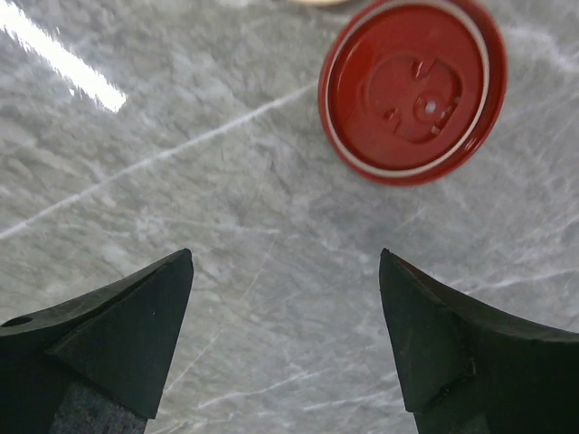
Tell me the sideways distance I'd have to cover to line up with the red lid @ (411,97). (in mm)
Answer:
Right: 79mm.
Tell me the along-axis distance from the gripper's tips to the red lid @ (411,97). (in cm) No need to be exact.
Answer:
12cm.
